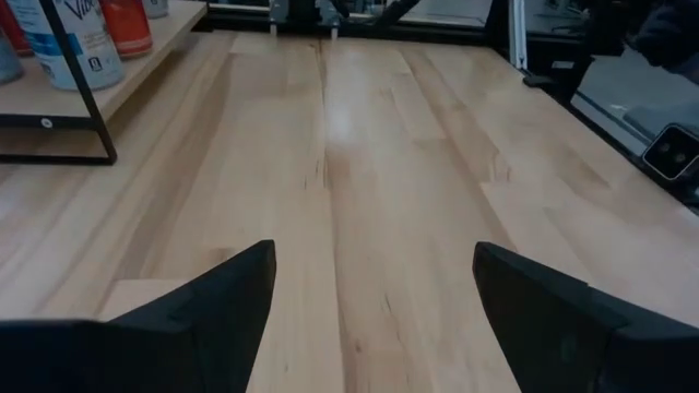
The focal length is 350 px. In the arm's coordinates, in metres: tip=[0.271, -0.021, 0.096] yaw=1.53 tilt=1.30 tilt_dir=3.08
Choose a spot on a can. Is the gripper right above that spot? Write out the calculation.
Can: at (91, 42)
Where the gripper would land: below the image
Gap right in the image: about -0.223 m
Gap up in the image: about 0.226 m
Image right, in the arm's axes = (cos(yaw), sin(yaw)) = (cos(1.53), sin(1.53)) = (0.041, 0.999)
Image up, in the arm's axes = (-sin(yaw), cos(yaw)) = (-0.999, 0.041)
Move = gap right * image right + gap up * image up = -0.223 * (0.041, 0.999) + 0.226 * (-0.999, 0.041) = (-0.235, -0.214) m
Target = tip + move = (0.271, -0.021) + (-0.235, -0.214) = (0.036, -0.235) m
Distance to move = sqrt((-0.235)^2 + (-0.214)^2) = 0.318 m
Lined up (within 0.02 m)? 0.318 >= 0.02, so no
